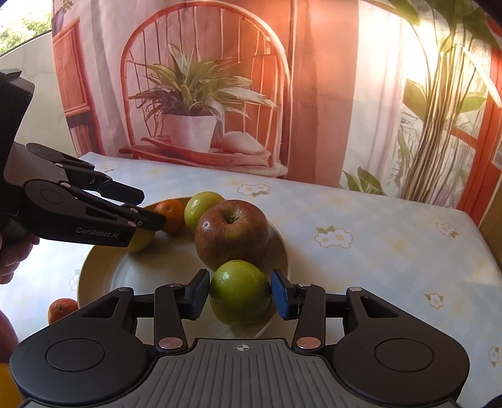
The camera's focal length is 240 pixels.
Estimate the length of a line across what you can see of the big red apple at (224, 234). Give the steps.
Real size ≈ 6.2 cm
Endpoints: (195, 238), (268, 229)
Size in pixels = √((268 - 195)² + (238 - 229)²) = 74 px
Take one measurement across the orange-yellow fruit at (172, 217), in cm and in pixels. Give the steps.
Real size ≈ 3.7 cm
Endpoints: (166, 200), (178, 231)
Size in pixels = √((178 - 166)² + (231 - 200)²) = 33 px
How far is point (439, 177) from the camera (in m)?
0.332
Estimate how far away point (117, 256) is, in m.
0.225
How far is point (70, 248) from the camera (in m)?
0.247
